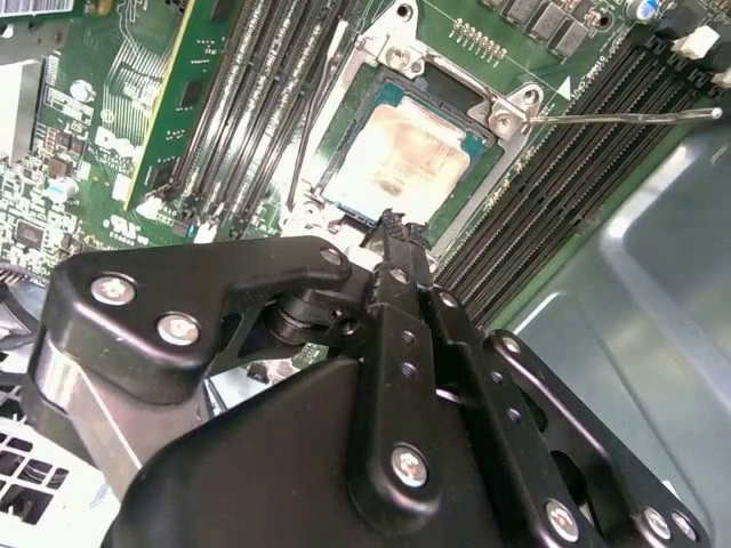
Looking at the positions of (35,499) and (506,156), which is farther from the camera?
(35,499)

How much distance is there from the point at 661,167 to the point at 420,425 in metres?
0.172

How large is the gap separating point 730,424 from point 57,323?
0.159 metres

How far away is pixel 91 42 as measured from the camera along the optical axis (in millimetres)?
162

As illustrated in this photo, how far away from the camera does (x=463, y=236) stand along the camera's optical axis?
200 mm

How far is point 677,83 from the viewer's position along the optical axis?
16.2 centimetres

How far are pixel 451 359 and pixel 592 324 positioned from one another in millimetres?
107

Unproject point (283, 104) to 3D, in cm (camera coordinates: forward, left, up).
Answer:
(17.1, 3.0, 6.3)

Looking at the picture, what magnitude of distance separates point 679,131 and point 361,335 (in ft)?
0.530

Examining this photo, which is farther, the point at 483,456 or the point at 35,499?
the point at 35,499

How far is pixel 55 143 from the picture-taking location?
182 millimetres

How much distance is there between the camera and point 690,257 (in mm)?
157

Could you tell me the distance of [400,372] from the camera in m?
0.081

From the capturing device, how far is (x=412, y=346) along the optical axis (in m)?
0.091

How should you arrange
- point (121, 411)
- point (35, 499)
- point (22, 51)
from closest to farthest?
1. point (121, 411)
2. point (22, 51)
3. point (35, 499)

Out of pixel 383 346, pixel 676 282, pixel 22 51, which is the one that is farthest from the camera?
pixel 676 282

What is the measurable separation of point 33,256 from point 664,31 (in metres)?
0.272

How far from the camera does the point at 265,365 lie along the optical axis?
0.245 meters

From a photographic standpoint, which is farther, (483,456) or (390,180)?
(390,180)

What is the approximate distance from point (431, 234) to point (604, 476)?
0.125m

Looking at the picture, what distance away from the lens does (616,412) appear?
0.506 ft

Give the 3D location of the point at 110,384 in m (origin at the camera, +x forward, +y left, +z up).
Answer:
(0.066, 0.037, -0.017)

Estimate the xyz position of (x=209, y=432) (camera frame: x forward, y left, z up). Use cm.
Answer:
(6.0, 2.1, -2.1)
